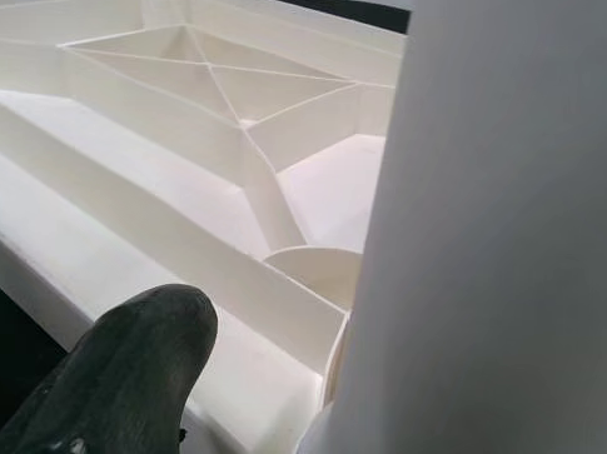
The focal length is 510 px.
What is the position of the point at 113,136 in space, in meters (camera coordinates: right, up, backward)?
(-0.102, 0.048, -0.275)

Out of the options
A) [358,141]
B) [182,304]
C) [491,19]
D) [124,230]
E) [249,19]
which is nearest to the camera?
[491,19]

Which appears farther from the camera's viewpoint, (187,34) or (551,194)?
(187,34)

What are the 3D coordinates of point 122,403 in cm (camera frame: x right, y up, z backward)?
(-2.2, -2.2, -6.2)

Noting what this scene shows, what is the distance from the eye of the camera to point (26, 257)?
15.7 centimetres

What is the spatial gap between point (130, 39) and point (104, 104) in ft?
0.224

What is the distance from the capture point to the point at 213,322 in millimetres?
92

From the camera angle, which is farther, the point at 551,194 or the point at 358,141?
the point at 358,141

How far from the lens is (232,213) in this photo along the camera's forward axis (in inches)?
8.81

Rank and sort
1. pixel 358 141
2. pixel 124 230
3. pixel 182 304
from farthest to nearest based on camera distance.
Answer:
pixel 358 141
pixel 124 230
pixel 182 304

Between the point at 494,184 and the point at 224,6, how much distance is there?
454mm

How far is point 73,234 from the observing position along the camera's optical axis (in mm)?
175

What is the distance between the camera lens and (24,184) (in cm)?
20.1

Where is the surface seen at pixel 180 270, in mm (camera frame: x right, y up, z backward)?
(-40, -14, -165)

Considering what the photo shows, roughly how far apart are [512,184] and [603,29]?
0.048 ft

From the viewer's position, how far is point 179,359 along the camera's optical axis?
0.247ft

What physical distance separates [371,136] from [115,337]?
0.839 feet

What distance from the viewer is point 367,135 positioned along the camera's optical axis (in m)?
0.307

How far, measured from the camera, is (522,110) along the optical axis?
4.5cm

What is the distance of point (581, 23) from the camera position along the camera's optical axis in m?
0.040

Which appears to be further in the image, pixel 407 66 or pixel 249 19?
pixel 249 19

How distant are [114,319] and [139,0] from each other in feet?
1.446
